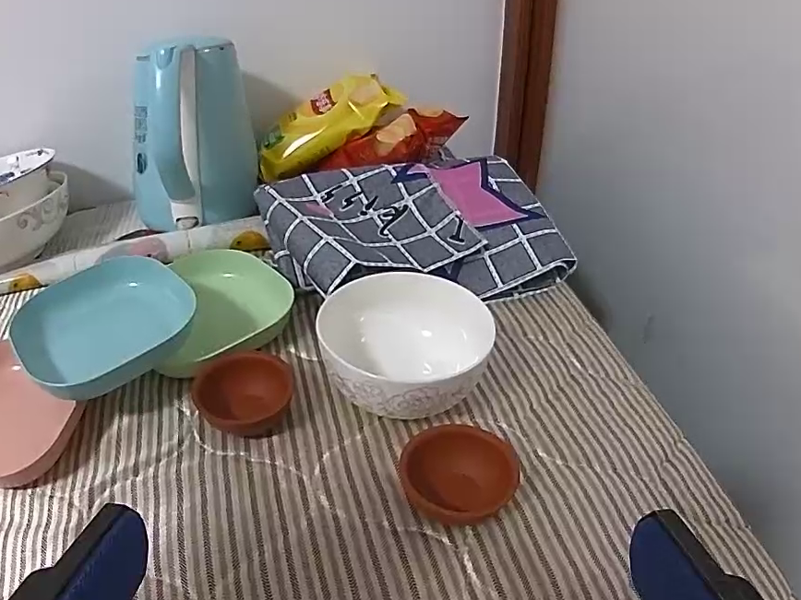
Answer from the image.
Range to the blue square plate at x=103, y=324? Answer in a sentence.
The estimated depth of the blue square plate at x=103, y=324 from the camera is 40.9 cm.

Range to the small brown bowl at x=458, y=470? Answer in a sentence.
The estimated depth of the small brown bowl at x=458, y=470 from the camera is 34.9 cm.

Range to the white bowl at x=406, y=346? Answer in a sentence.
The estimated depth of the white bowl at x=406, y=346 from the camera is 42.1 cm.

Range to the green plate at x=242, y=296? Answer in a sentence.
The estimated depth of the green plate at x=242, y=296 from the camera is 49.0 cm.

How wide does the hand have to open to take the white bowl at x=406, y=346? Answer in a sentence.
A gripper closing on the white bowl at x=406, y=346 needs an opening of about 11.7 cm.

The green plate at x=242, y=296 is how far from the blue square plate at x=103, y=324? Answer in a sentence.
Taking depth into account, the blue square plate at x=103, y=324 and the green plate at x=242, y=296 are 12.8 cm apart.

